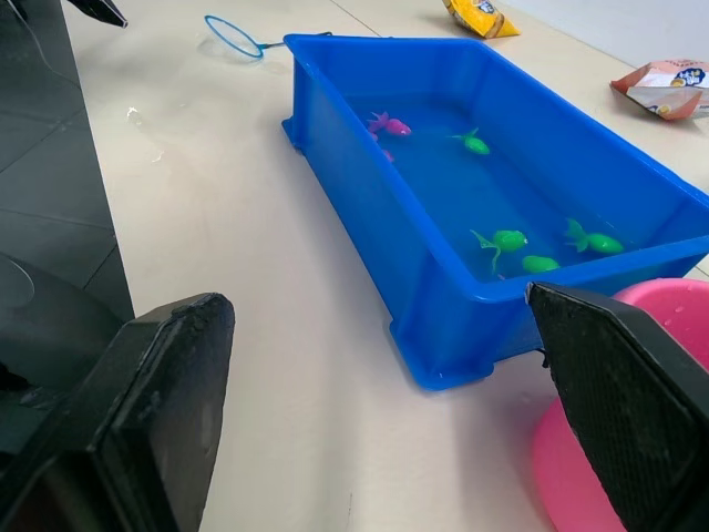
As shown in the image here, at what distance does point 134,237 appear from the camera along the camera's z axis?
28.6 cm

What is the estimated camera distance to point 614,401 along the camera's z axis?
0.068m

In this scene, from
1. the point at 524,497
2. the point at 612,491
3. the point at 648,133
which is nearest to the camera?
the point at 612,491

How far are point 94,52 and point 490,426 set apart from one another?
1.711 ft

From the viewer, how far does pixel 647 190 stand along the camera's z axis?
0.289 meters

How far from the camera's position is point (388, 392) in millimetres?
229

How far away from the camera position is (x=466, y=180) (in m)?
0.359

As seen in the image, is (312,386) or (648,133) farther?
(648,133)

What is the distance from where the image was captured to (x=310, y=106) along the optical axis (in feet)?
1.073

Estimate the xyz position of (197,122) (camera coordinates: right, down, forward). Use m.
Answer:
(-0.143, -0.127, 0.394)

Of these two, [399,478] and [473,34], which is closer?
[399,478]

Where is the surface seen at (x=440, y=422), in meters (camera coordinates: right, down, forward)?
(0.043, 0.082, 0.221)

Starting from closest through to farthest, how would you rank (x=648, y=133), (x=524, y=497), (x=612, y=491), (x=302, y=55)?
1. (x=612, y=491)
2. (x=524, y=497)
3. (x=302, y=55)
4. (x=648, y=133)

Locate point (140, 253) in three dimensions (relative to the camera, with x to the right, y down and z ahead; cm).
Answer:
(-13.8, -0.6, 27.7)

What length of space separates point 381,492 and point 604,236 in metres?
0.238

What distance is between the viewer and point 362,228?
11.20 inches

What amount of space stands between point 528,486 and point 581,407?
0.154 meters

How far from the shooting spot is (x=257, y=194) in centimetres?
33.3

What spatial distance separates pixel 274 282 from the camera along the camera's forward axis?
274mm

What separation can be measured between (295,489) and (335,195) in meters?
0.198

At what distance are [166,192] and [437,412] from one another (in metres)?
0.245

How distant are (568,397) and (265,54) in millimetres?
521

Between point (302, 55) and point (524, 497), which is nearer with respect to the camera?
point (524, 497)
